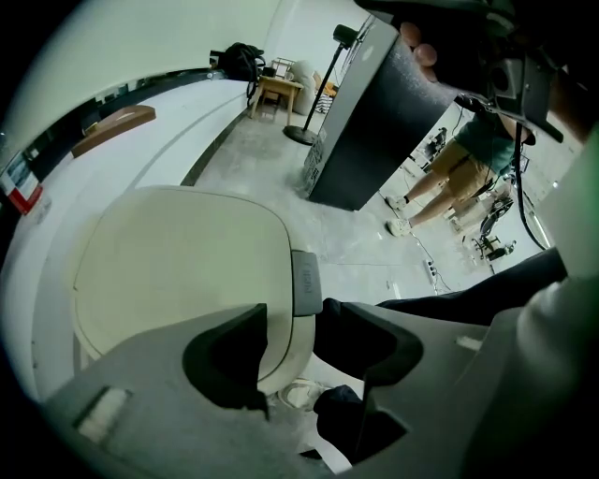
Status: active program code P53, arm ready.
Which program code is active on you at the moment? The active program code is P53.
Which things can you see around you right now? I can see a pale rounded seat-like object, a dark upright panel, a black stand with a round base, a small wooden table, a black bag and a person in shorts.
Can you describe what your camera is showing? A fisheye view of a bright room shows a pale rounded seat-like object in front of gripper jaws, with a person in shorts standing beyond a dark upright panel.
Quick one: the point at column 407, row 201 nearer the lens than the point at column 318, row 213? no
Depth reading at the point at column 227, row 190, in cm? 67.2
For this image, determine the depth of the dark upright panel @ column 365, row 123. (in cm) 42.6
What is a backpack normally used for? A backpack is normally used for carrying belongings on your back.
